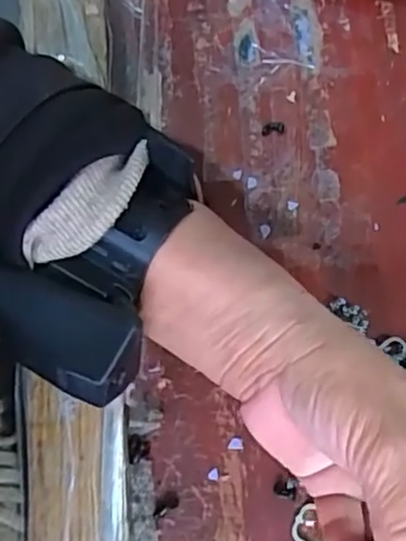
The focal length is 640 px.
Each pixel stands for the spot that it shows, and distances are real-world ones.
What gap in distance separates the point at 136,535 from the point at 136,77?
0.750 feet

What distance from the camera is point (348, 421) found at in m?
0.215

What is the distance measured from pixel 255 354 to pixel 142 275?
5.3 cm

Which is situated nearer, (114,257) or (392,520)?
(392,520)

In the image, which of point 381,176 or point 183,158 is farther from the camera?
point 381,176

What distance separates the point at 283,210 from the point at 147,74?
105 mm

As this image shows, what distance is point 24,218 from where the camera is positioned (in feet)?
0.812

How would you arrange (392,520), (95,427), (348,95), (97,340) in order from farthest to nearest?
1. (348,95)
2. (95,427)
3. (97,340)
4. (392,520)

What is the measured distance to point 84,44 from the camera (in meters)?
0.335

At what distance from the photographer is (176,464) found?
0.309 metres

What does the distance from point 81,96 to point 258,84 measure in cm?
11.2

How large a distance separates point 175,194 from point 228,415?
0.380 feet

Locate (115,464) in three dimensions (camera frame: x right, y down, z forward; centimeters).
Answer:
(-3.8, 8.6, 29.9)

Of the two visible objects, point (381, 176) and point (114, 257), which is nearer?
point (114, 257)

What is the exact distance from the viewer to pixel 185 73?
0.339 meters

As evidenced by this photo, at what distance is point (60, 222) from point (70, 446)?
113 millimetres

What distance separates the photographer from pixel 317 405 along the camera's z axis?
22.3 cm

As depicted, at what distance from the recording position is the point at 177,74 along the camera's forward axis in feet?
1.117

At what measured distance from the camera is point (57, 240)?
24.4cm

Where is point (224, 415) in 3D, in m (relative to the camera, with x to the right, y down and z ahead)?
(0.011, 0.068, 0.311)

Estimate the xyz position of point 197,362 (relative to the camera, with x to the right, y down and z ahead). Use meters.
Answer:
(-0.001, 0.036, 0.257)

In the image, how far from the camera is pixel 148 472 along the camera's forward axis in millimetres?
310

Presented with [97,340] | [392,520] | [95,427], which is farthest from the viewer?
[95,427]
